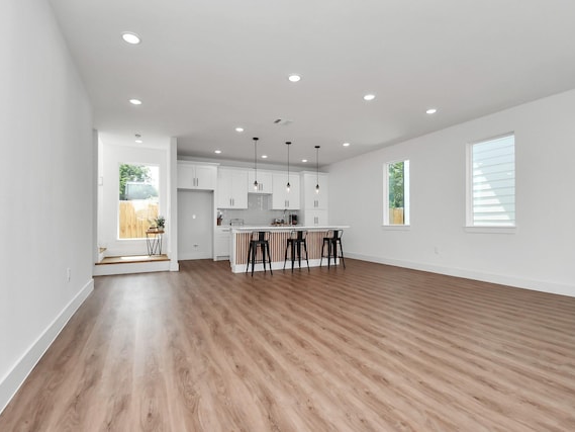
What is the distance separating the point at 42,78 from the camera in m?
2.51

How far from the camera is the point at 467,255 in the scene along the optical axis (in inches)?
214

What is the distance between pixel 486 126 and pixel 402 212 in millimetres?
2503

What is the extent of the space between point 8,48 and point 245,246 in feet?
15.9

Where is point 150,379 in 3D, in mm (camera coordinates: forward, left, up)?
(2035, 902, -1078)

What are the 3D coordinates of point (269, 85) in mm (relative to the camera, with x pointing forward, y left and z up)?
(4025, 234, 1722)

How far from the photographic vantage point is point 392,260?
7109 millimetres

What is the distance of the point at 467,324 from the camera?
303 centimetres

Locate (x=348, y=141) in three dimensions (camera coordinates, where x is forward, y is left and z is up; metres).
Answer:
(6.82, -1.38, 1.69)

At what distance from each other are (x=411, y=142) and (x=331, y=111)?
265 centimetres

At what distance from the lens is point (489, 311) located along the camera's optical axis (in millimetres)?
3463

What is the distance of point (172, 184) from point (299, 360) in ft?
16.7

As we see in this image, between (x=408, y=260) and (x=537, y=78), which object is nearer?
(x=537, y=78)

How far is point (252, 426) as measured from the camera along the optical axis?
155 centimetres

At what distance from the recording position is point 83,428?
1562mm

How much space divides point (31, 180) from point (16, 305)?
0.87 meters

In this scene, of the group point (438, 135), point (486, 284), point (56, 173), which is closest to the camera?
point (56, 173)

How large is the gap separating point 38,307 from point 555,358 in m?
4.01

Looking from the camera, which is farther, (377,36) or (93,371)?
(377,36)

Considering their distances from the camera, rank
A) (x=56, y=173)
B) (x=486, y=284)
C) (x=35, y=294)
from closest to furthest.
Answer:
(x=35, y=294)
(x=56, y=173)
(x=486, y=284)

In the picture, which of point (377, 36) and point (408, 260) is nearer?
point (377, 36)

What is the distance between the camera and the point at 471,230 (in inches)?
211

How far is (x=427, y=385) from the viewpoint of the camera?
1.90 m
